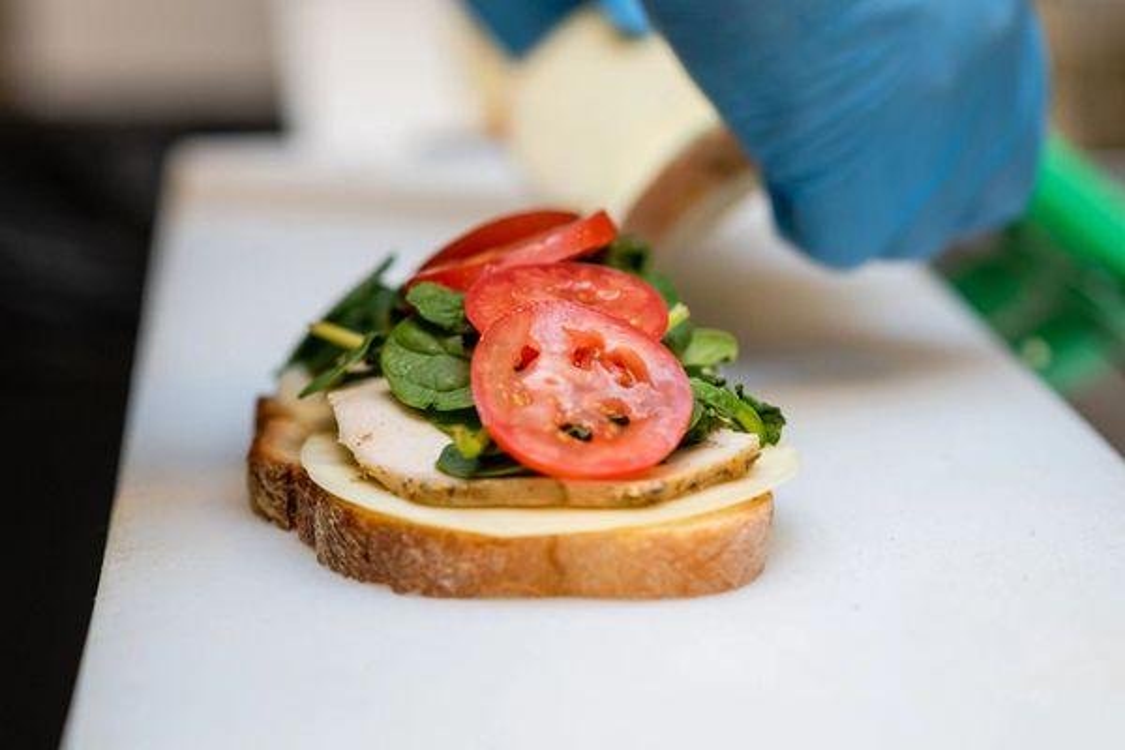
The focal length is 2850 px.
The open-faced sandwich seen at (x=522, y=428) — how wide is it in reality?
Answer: 0.14 m.
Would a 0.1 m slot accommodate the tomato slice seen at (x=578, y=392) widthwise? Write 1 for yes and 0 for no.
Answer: 1
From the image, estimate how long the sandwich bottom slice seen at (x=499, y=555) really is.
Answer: 0.13 m.
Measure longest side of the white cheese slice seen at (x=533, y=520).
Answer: 0.12 m.
